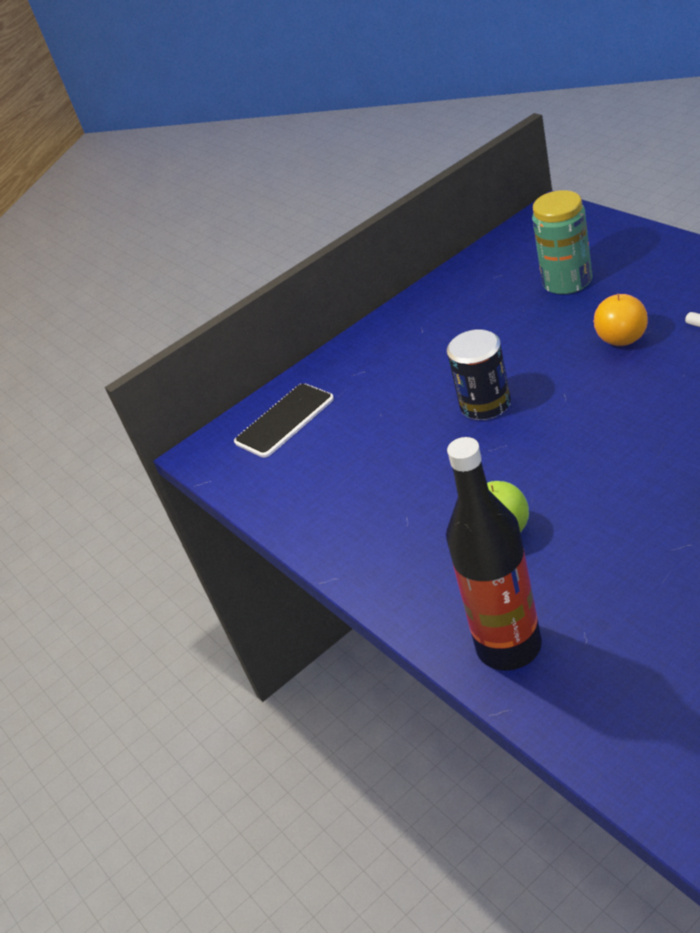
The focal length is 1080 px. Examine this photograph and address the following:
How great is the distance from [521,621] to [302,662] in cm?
98.2

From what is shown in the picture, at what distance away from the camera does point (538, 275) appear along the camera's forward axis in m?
1.779

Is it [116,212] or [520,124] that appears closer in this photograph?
[520,124]

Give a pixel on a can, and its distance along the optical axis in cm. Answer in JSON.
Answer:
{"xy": [478, 374], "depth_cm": 148.1}

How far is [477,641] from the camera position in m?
1.201

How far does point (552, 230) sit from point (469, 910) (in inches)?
41.19

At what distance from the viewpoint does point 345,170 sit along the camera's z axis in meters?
3.655

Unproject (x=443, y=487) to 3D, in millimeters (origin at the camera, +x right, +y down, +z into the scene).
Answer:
(125, 29, 1455)

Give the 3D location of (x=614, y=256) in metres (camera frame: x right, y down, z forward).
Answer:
(0.432, -0.343, 1.766)

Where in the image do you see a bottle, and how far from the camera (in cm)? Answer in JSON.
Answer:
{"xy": [490, 567], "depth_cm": 109.8}

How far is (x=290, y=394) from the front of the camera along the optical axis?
168.4cm

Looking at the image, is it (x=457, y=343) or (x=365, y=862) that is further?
(x=365, y=862)

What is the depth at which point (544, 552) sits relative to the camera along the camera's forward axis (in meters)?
1.325

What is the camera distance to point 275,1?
3833mm

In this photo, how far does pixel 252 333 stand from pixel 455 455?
2.379 feet

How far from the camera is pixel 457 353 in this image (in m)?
1.484

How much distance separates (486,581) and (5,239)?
326.3cm

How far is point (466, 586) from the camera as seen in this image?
1134mm

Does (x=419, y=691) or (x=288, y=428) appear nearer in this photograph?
(x=288, y=428)
